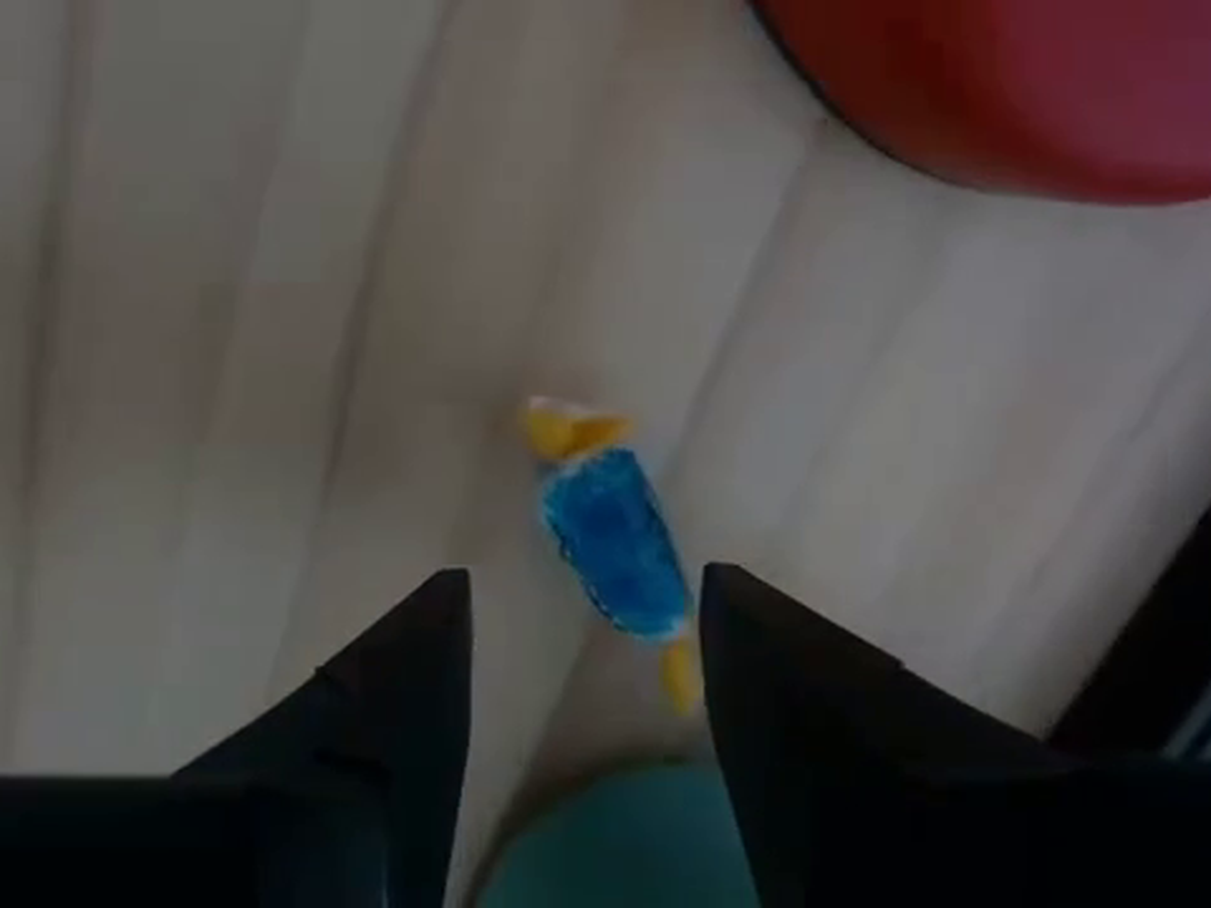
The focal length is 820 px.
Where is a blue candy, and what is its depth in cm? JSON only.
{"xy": [609, 535], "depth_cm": 12.5}
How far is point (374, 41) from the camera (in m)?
0.10
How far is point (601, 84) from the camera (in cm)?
10.7
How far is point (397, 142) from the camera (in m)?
0.10
